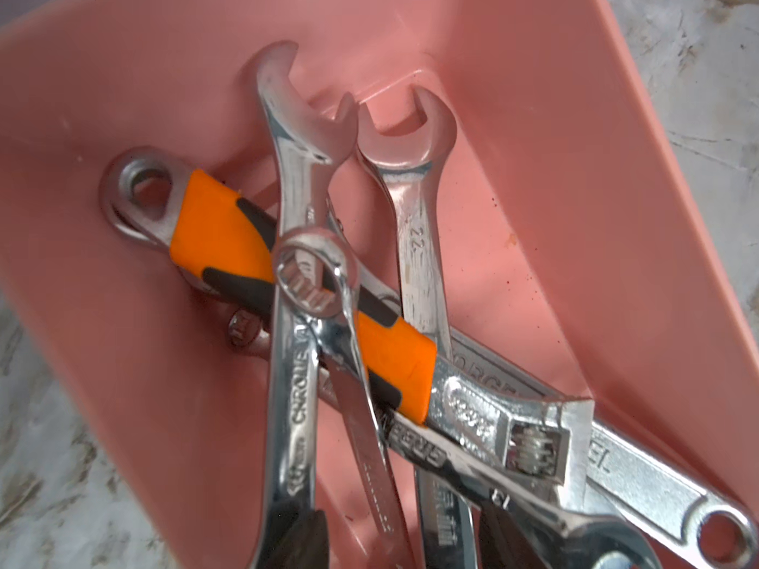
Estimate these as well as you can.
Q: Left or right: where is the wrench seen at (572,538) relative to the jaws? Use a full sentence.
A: From the hand's current position, the wrench seen at (572,538) is to the right.
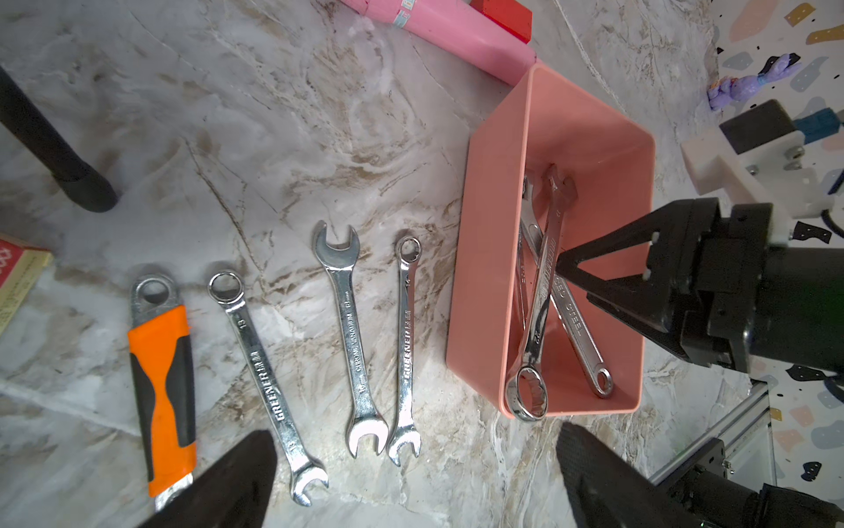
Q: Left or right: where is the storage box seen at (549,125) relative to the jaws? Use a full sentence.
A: From the hand's current position, the storage box seen at (549,125) is to the right.
